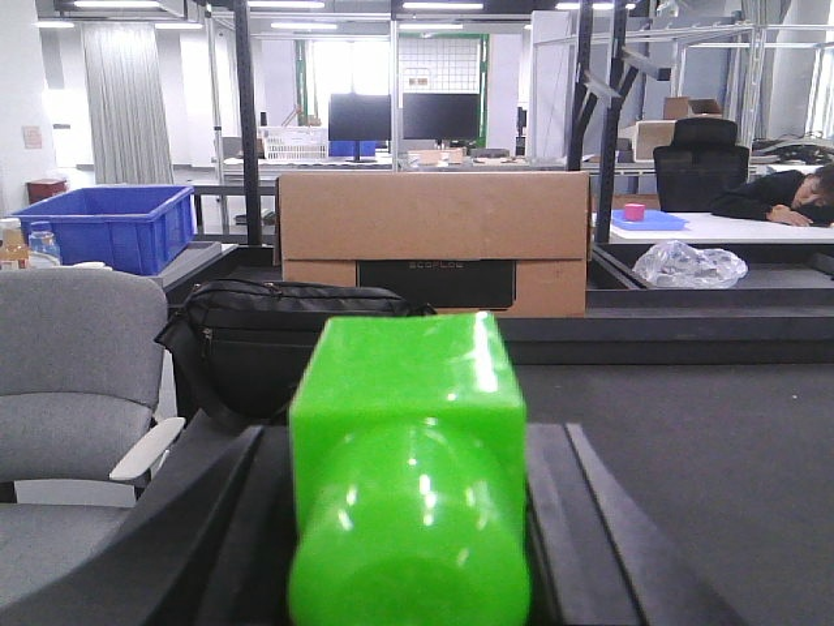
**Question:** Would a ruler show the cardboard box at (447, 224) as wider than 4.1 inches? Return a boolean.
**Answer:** True

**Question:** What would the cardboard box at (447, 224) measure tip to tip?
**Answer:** 17.6 inches.

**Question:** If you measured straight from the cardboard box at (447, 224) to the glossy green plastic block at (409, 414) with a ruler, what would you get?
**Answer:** 34.2 inches.

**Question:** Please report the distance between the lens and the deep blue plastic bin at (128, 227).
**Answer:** 58.1 inches.

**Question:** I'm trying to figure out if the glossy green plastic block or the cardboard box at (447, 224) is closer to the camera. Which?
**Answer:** The glossy green plastic block.

